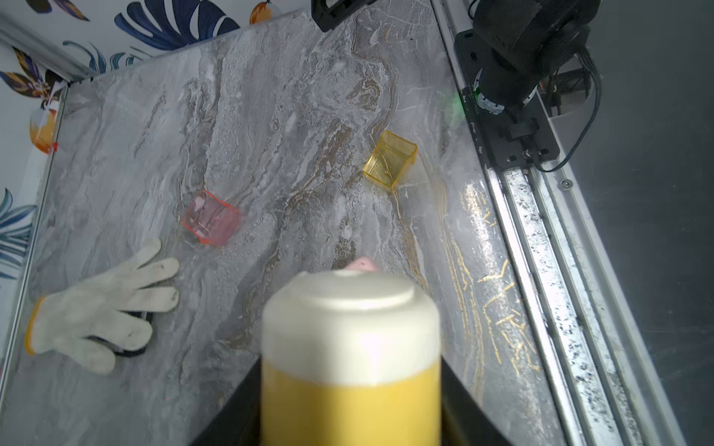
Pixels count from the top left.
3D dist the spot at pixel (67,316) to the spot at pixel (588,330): 60.3 centimetres
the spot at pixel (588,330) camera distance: 25.1 centimetres
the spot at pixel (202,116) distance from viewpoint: 41.0 centimetres
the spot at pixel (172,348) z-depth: 32.5 centimetres
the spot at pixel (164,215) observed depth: 37.7 centimetres
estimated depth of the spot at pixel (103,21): 46.7 centimetres
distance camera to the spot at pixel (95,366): 29.6 centimetres
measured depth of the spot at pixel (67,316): 31.6 centimetres
